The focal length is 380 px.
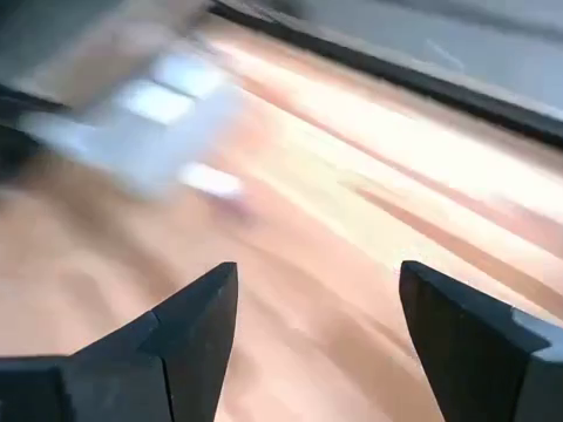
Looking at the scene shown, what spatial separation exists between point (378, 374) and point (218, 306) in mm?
234

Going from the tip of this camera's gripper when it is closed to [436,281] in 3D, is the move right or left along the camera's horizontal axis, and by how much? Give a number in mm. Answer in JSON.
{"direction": "right", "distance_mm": 24}

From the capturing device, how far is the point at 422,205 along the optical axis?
1.109 ft

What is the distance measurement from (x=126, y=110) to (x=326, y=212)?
1.010ft

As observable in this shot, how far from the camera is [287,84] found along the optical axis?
0.47 m

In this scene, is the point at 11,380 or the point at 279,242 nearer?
the point at 11,380

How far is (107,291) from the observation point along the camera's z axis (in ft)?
1.25

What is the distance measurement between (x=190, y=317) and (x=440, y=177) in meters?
0.33

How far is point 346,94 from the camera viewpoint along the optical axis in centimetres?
43.4

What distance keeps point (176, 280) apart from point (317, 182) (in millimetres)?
168

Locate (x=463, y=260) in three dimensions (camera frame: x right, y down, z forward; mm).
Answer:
(148, 40, 304)

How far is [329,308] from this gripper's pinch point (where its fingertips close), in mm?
215

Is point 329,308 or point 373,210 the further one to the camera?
point 373,210

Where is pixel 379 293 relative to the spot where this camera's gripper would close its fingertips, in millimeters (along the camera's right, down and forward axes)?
(67, 49, 199)

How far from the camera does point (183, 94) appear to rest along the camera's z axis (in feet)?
1.43

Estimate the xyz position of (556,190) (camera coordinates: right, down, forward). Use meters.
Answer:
(0.232, -0.017, 0.313)

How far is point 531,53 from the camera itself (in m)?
0.39

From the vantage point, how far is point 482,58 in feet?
1.33

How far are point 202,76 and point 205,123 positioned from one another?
54mm

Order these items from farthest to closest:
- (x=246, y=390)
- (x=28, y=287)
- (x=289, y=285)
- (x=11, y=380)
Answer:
(x=28, y=287) > (x=289, y=285) > (x=246, y=390) > (x=11, y=380)

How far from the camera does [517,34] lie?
0.42 meters

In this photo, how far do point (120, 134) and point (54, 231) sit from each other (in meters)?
0.14

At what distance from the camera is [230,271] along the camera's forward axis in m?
0.10

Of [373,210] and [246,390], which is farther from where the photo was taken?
[373,210]

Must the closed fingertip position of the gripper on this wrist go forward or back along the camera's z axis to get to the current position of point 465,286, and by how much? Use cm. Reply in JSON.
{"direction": "back", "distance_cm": 2.3}

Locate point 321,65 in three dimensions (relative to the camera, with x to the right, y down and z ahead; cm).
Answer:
(5.0, -18.1, 47.0)

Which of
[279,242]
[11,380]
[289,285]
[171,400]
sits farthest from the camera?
[279,242]
